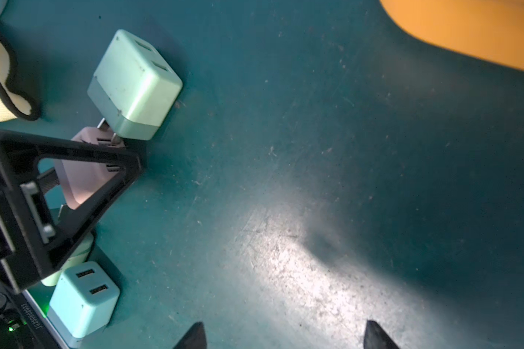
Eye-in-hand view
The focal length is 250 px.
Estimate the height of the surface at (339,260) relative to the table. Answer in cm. 0.0 centimetres.
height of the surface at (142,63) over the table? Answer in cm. 2.5 centimetres.
